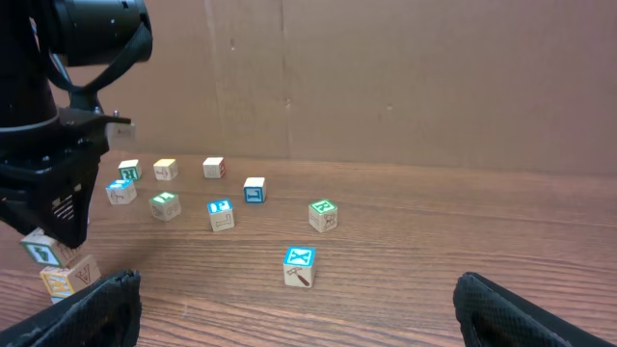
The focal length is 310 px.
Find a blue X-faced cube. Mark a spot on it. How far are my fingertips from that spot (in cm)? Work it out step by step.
Where the fingertips would meet: pixel (305, 286), depth ~ 9.5 cm
Blue X-faced cube: pixel (255, 182), depth ~ 49.3 cm
Forward = object depth - fingertip depth = 49.3 - 9.5 = 39.8 cm
Right of the fingertips ~ -7.8 cm
Down from the fingertips ~ -1.8 cm
Total distance = sqrt(forward**2 + right**2 + down**2) = sqrt(39.8**2 + (-7.8)**2 + (-1.8)**2) = 40.6 cm
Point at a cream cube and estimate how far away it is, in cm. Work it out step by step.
Position in the image: (166, 207)
Opposite edges: (152, 213), (178, 200)
Apparent span = sqrt((178 - 152)**2 + (213 - 200)**2) = 29 px
True span ~ 4.2 cm
Distance from the camera = focal length * true span / apparent span = 310 * 4.2 / 29 = 44.9 cm
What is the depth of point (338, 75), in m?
0.56
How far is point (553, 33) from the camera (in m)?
0.47
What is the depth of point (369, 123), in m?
0.59
